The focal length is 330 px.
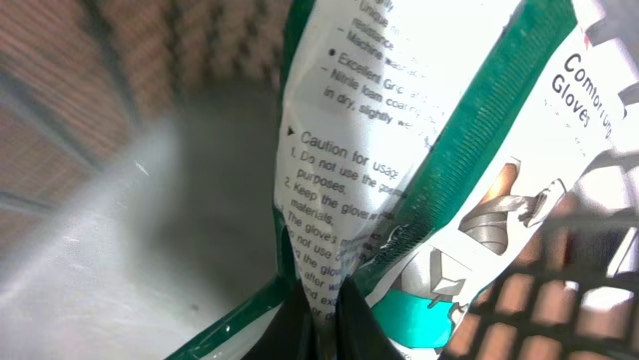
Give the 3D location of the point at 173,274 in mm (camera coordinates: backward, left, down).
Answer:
(-245, 113, 71)

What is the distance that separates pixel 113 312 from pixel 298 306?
0.713 feet

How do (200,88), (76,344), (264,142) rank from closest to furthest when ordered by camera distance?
1. (76,344)
2. (200,88)
3. (264,142)

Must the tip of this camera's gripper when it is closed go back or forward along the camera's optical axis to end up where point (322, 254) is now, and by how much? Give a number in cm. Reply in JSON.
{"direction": "back", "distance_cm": 1.9}

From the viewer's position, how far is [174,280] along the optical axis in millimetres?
244

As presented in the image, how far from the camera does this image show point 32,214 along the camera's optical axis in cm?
20.6

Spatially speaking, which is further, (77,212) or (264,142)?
(264,142)

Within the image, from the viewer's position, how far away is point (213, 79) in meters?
0.277

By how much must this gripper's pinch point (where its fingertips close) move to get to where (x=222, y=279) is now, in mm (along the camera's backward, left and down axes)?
(-162, 78, 45)

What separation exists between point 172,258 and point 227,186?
0.070 metres

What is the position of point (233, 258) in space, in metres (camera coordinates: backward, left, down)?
(-0.264, 0.072, 0.063)

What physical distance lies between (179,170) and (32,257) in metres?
0.109

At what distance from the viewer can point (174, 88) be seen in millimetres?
250

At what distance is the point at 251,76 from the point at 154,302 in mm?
196

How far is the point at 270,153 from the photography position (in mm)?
297

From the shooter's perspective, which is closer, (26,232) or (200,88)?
(26,232)

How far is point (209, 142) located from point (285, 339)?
9.57 inches

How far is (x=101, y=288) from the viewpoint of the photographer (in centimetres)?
22.7

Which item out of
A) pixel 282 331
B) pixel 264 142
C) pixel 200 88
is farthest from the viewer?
pixel 264 142

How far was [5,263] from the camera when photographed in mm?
206

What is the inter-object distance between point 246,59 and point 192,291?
189mm

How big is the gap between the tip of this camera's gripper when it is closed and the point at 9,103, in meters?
0.180

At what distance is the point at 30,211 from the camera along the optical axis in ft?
0.666

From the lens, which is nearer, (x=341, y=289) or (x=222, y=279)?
(x=341, y=289)

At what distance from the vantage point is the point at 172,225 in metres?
0.253

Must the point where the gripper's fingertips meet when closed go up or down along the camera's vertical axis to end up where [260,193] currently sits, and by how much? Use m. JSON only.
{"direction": "up", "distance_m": 0.022}

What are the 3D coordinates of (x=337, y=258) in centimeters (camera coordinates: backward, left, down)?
(-7.6, -0.4, 1.8)
